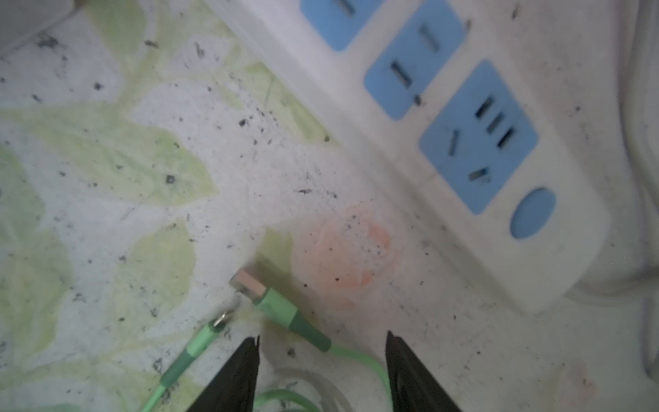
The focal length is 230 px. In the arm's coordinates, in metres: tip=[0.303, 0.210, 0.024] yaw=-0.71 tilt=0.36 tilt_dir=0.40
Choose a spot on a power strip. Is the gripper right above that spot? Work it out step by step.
Power strip: at (401, 72)
Spot straight below the gripper: (321, 330)
Gap right in the picture ~ 0.021 m
Gap up in the picture ~ 0.095 m
Picture right, in the arm's axes = (cos(yaw), sin(yaw)) = (cos(-0.71), sin(-0.71)) = (0.758, -0.652)
Picture up, in the arm's axes = (-sin(yaw), cos(yaw)) = (0.652, 0.758)
Move = gap right * picture right + gap up * picture up = 0.021 * (0.758, -0.652) + 0.095 * (0.652, 0.758) = (0.078, 0.058) m
Target = tip + move = (0.303, 0.210) + (0.078, 0.058) = (0.381, 0.268) m
Length of the move = sqrt(0.078**2 + 0.058**2) = 0.097 m
Lined up (within 0.02 m)? 0.097 >= 0.02, so no
